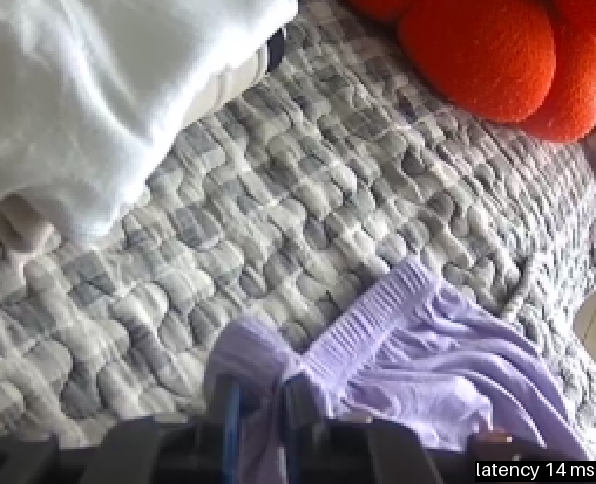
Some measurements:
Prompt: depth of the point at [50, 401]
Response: 199 mm

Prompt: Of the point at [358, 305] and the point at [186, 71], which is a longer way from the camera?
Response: The point at [358, 305]

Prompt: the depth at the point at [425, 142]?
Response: 425 mm

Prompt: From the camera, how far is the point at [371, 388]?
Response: 270 mm

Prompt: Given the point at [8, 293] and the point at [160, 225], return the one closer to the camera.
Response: The point at [8, 293]

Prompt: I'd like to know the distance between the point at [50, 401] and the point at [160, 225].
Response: 92 mm

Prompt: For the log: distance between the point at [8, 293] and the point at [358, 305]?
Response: 157 mm

